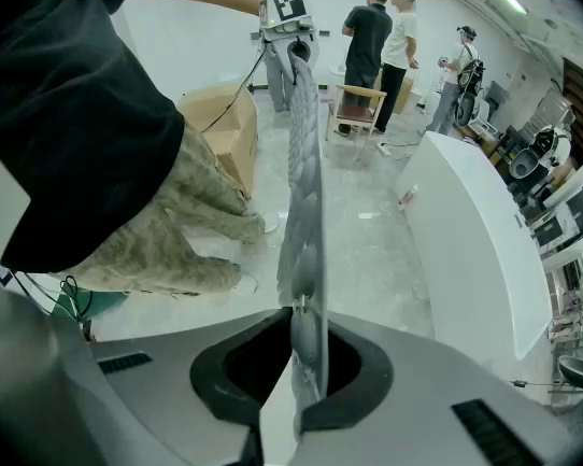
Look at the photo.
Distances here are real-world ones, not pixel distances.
* **range the spot at pixel column 373, row 250 to the spot at pixel column 337, row 249:** 10.7 inches
* **farther of the spot at pixel column 337, row 249 and the spot at pixel column 349, row 188:** the spot at pixel column 349, row 188
* **Distance (the spot at pixel column 428, row 315, the spot at pixel column 249, row 114):** 79.9 inches
* **the spot at pixel column 349, row 188 to the spot at pixel column 219, row 113 dist:** 48.6 inches
* **the spot at pixel column 219, row 113 range from camera:** 40.4 inches
* **the spot at pixel column 428, row 315-to-spot at pixel column 364, row 178 depth gap:** 21.1 inches
* **distance camera to the spot at pixel column 373, row 250:** 42.8 inches
